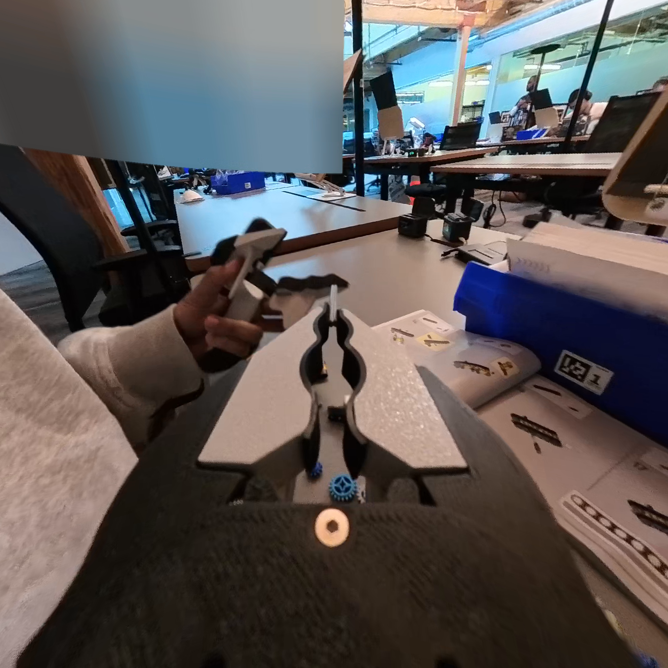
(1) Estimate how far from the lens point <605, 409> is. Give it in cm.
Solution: 25.9 centimetres
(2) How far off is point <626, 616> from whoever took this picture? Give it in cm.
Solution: 15.3 centimetres
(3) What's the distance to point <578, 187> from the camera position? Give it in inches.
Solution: 57.8 inches
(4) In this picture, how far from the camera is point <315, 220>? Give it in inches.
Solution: 36.2 inches
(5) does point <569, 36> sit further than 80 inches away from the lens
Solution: yes
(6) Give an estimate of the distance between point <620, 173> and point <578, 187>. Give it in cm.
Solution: 155.5 centimetres
